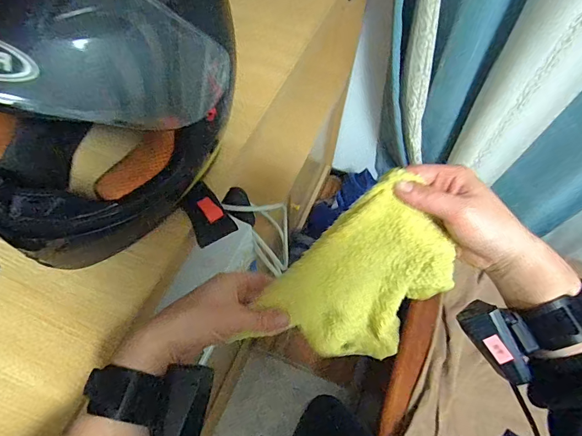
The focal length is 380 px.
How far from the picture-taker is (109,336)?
0.382 metres

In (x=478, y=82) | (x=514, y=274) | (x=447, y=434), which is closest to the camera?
(x=514, y=274)

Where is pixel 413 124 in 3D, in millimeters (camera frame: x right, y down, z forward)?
(355, -273, 1099)

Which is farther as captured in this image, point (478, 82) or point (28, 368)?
point (478, 82)

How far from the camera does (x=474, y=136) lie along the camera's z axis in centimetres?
103.9

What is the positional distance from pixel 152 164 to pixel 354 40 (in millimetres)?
906

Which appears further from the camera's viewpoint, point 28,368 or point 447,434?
point 447,434

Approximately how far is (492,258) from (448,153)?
91.8 cm

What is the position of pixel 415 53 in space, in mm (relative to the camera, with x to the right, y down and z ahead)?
(300, -397, 912)

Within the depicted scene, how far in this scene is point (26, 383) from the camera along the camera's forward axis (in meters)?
0.359

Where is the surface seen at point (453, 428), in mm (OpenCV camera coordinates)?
(360, 466, 839)

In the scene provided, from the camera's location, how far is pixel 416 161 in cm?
120.4

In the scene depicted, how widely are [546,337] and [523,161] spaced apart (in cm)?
112.1

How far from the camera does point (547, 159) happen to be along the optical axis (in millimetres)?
1166

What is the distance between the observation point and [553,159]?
3.778 feet

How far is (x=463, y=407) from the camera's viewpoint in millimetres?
850

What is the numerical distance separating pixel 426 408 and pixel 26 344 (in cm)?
77.5

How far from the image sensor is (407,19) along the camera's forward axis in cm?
87.7

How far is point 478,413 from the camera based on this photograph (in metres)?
0.842

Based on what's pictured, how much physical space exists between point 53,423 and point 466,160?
1.108 meters

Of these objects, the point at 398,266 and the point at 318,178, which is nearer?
the point at 398,266

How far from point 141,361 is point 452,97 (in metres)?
0.998

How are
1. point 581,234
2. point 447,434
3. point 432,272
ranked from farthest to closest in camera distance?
point 581,234, point 447,434, point 432,272
